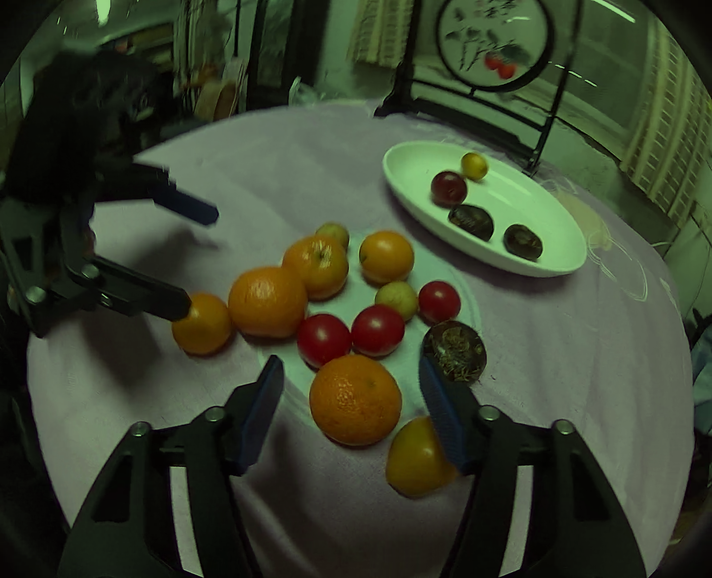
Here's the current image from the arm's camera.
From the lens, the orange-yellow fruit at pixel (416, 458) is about 9.7 cm away.
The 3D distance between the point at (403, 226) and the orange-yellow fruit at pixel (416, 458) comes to 19.6 cm.
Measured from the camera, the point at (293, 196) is 25.8 cm away.
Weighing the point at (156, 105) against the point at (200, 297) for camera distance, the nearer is the point at (200, 297).
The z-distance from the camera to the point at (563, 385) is 14.9 cm.
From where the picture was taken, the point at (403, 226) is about 24.3 cm away.
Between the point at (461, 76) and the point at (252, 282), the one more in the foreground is the point at (252, 282).
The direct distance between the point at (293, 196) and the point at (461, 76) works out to 47.7 cm.
